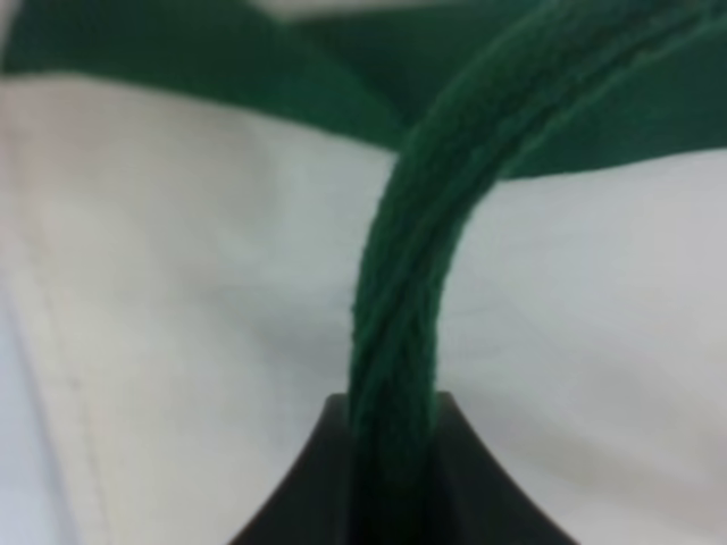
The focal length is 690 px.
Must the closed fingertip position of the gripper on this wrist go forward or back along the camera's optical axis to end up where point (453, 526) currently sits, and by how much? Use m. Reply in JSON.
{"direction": "back", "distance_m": 0.041}

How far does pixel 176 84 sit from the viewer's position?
18.1 cm

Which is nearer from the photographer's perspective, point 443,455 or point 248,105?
point 443,455

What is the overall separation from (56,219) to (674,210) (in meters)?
0.17

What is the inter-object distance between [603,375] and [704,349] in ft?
0.10

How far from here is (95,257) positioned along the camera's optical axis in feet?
0.66

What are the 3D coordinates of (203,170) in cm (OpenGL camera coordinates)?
(-4.5, 2.9, -18.9)

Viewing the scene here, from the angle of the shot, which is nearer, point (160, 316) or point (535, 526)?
point (535, 526)

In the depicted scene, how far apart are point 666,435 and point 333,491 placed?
6.46 inches

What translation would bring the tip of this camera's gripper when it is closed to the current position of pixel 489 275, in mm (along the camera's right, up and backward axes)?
(30, 31, -69)

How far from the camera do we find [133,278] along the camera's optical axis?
7.92 inches

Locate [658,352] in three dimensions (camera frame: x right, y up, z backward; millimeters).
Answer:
(85, -22, -205)

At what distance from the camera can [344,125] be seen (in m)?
0.19

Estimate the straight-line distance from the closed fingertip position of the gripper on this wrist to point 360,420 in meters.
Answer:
0.02

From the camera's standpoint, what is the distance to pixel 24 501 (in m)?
0.24

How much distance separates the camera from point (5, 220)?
0.650ft

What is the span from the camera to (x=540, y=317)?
0.651 ft

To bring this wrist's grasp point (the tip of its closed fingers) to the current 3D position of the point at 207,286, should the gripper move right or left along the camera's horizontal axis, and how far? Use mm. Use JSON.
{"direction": "left", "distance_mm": 50}

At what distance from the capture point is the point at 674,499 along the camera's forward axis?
0.746ft

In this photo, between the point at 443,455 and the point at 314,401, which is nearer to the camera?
the point at 443,455

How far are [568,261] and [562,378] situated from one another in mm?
38

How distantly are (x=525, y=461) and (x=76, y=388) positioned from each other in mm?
144

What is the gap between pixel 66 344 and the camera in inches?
8.38

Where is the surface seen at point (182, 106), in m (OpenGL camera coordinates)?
(-0.050, 0.045, -0.184)

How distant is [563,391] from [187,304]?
0.12 metres
